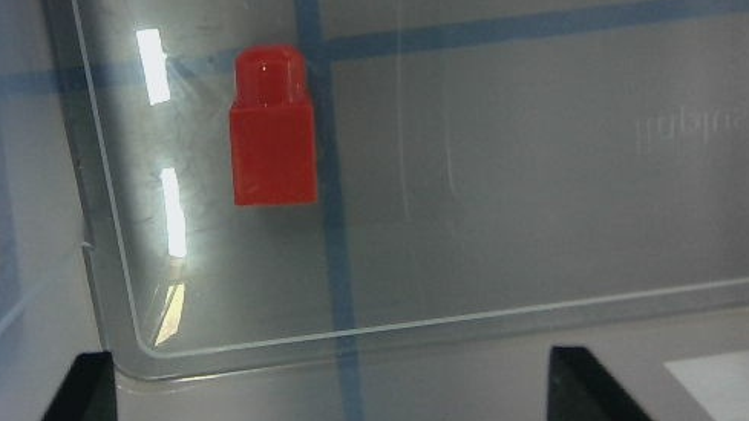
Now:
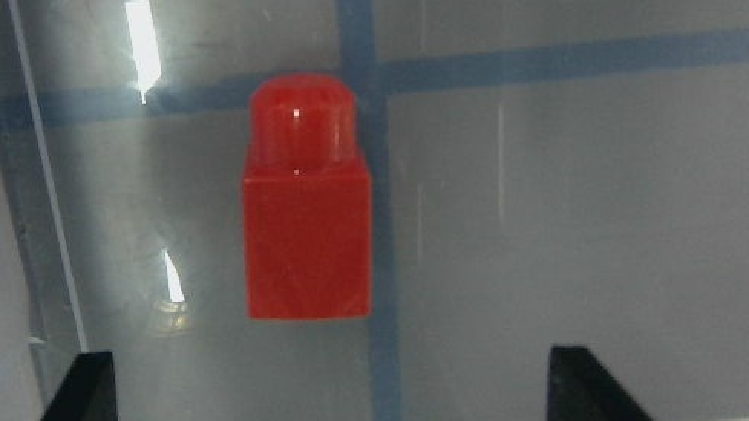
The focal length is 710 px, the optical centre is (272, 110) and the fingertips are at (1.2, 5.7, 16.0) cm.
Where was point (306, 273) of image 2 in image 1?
[273, 172]
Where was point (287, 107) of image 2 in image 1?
[257, 63]
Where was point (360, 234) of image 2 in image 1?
[307, 145]
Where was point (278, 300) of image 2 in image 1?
[254, 190]
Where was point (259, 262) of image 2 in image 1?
[241, 166]
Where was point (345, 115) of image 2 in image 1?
[296, 67]
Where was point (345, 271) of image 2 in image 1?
[298, 171]
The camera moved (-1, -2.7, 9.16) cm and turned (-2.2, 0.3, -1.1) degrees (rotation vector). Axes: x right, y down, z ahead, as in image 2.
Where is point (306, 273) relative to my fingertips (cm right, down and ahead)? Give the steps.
Same point in image 1: (273, 172)
Lens distortion: small
With the camera's turn undone = (273, 172) rotated by (2.2, -0.3, 1.1) degrees = (268, 145)
Disparity in y = 145 - 273 = -128 px
Pixels from centre = 145 - 110 = 35 px
Depth = (focal length * move down - pixels from centre * move ahead) / disparity = (710 * (-2.7) - 35 * 9.16) / (-128) = (-1917 - 320.6) / (-128) = -2237.6 / (-128) = 17.5 cm
Right of the camera = (x - centre x) * depth / focal length = (306 - 272) * 17.5 / 710 = 0.8 cm
Down from the camera = (y - centre y) * depth / focal length = (273 - 110) * 17.5 / 710 = 4.0 cm
From the fingertips = (right, down, depth) - fingertips = (0.8, 4.0, 17.5) - (1.2, 5.7, 16.0) = (-0.4, -1.7, 1.5) cm
Between the fingers? no
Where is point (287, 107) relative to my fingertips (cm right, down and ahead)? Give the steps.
Same point in image 1: (257, 63)
Lens distortion: small
With the camera's turn undone = (257, 63) rotated by (2.2, -0.3, 1.1) degrees = (254, 35)
Disparity in y = 35 - 107 = -72 px
Pixels from centre = 35 - 110 = -75 px
Depth = (focal length * move down - pixels from centre * move ahead) / disparity = (710 * (-2.7) - (-75) * 9.16) / (-72) = (-1917 - (-687)) / (-72) = -1230 / (-72) = 17.1 cm
Right of the camera = (x - centre x) * depth / focal length = (287 - 272) * 17.1 / 710 = 0.4 cm
Down from the camera = (y - centre y) * depth / focal length = (107 - 110) * 17.1 / 710 = -0.1 cm
From the fingertips = (right, down, depth) - fingertips = (0.4, -0.1, 17.1) - (1.2, 5.7, 16.0) = (-0.8, -5.8, 1.1) cm
Between the fingers? no
